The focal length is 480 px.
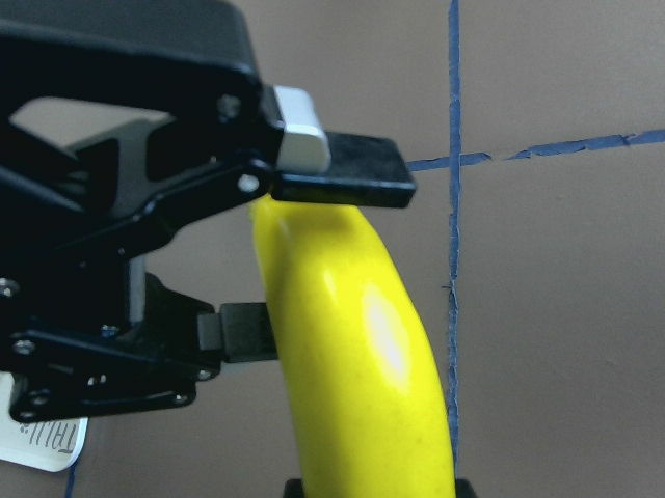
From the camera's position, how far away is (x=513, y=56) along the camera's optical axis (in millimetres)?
414

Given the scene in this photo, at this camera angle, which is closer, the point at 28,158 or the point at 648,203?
the point at 28,158

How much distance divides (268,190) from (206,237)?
0.428 metres

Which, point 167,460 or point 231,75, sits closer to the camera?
point 231,75

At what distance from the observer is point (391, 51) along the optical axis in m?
0.471

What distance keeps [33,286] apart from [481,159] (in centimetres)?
35.8

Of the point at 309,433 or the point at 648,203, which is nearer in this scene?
the point at 309,433

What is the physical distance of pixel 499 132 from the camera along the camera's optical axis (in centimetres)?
40.2

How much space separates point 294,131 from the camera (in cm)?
9.6

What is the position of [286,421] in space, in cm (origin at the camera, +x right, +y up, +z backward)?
(-4.1, -15.2, -41.8)

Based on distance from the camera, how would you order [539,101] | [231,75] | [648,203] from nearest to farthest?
1. [231,75]
2. [648,203]
3. [539,101]

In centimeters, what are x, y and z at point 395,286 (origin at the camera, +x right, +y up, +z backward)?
(1.7, -1.1, -12.9)

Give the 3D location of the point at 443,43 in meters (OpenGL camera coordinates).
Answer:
(0.102, 0.191, -0.448)

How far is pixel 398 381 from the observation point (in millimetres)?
113

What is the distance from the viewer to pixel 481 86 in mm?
420

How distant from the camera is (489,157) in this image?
400 mm

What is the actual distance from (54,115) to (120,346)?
69.8cm

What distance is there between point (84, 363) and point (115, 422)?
421mm

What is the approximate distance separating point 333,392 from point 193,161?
62 millimetres

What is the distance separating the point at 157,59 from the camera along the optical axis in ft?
0.252

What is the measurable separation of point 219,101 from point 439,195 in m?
0.344

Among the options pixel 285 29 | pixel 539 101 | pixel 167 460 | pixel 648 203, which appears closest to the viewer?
pixel 648 203

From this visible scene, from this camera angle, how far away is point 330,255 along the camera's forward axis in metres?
0.126
